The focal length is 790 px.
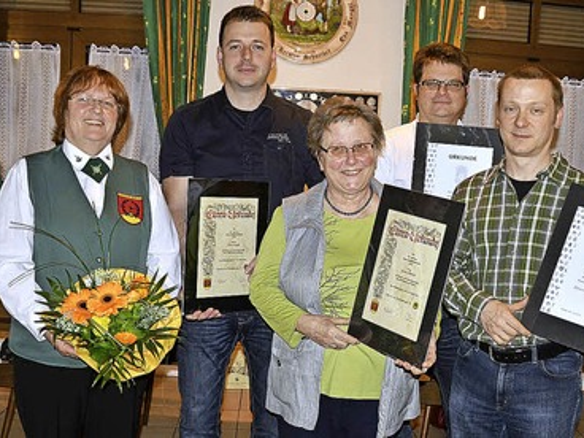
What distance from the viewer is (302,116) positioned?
9.98 ft

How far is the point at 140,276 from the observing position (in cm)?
239

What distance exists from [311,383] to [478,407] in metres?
0.50

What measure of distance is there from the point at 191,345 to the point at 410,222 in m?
1.03

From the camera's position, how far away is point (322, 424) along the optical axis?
2363 mm

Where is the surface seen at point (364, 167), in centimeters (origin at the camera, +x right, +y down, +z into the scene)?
(22, -15, 236)

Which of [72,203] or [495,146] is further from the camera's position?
[495,146]

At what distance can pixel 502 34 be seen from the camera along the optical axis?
570 cm

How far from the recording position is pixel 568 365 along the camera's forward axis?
2252mm

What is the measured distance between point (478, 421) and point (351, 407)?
38 centimetres

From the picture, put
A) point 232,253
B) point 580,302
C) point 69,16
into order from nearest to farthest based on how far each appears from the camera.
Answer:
point 580,302 → point 232,253 → point 69,16

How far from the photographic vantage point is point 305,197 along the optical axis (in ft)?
8.05

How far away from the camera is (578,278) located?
82.5 inches

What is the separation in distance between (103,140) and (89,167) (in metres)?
0.10

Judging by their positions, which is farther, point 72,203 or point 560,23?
point 560,23

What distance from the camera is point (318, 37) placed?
5333mm

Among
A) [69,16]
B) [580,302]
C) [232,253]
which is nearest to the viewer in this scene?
[580,302]

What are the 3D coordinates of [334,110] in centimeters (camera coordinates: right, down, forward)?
(13, -33, 241)

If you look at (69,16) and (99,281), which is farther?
(69,16)

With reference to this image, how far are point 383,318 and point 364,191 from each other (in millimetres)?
415

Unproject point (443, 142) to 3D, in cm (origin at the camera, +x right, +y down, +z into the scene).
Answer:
(56, -28, 287)

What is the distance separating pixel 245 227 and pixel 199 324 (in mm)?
385

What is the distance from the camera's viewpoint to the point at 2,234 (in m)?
2.41
